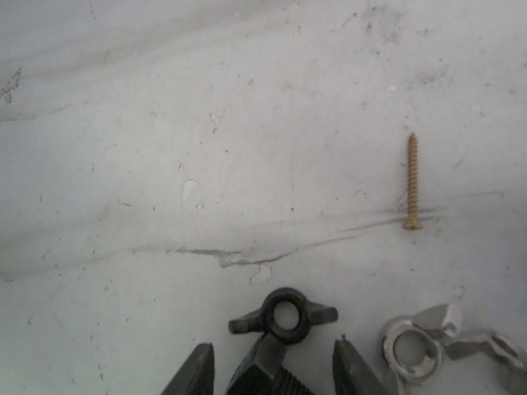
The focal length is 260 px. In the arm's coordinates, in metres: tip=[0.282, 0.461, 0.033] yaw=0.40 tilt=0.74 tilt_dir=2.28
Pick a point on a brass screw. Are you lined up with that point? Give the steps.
Brass screw: at (412, 223)
Where the gripper would land, going straight down: (268, 354)
Gap right in the image: about 0.056 m
Gap up in the image: about 0.046 m
Image right, in the arm's axes = (cos(yaw), sin(yaw)) = (cos(0.40), sin(0.40)) = (0.921, 0.389)
Image up, in the arm's axes = (-sin(yaw), cos(yaw)) = (-0.389, 0.921)
Move = gap right * image right + gap up * image up = 0.056 * (0.921, 0.389) + 0.046 * (-0.389, 0.921) = (0.034, 0.064) m
Target = tip + move = (0.282, 0.461) + (0.034, 0.064) = (0.316, 0.525) m
Length of the move = sqrt(0.034^2 + 0.064^2) = 0.072 m
Lined up (within 0.02 m)? 0.072 >= 0.02, so no
